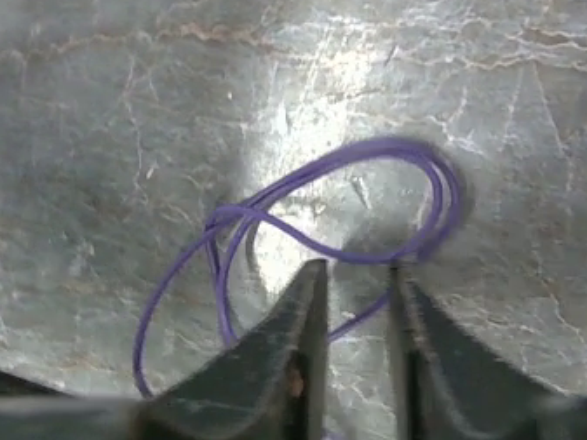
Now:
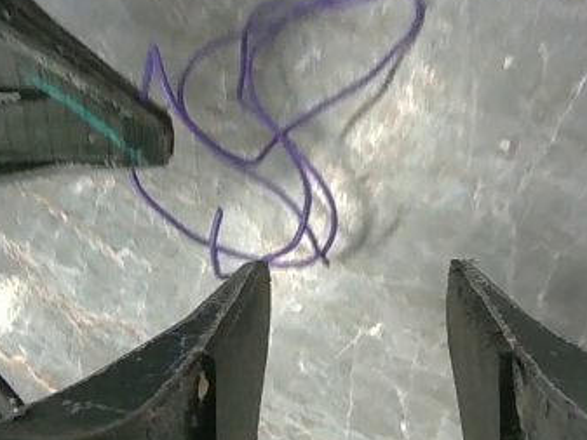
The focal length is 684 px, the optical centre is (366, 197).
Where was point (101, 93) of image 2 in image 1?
moved
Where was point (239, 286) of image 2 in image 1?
on the gripper
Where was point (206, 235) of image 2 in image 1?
out of view
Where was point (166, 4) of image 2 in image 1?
out of view
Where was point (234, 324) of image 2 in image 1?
on the gripper
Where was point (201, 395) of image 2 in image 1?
on the gripper
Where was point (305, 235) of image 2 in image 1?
out of view
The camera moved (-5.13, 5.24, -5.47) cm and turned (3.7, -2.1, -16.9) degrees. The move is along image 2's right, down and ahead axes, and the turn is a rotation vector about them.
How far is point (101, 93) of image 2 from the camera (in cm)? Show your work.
Same point in image 1: it moved, so can't triangulate
Estimated depth ≈ 17.2 cm
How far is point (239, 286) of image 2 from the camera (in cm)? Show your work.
Same point in image 1: it moves with the camera, so can't triangulate
Estimated depth ≈ 12.9 cm
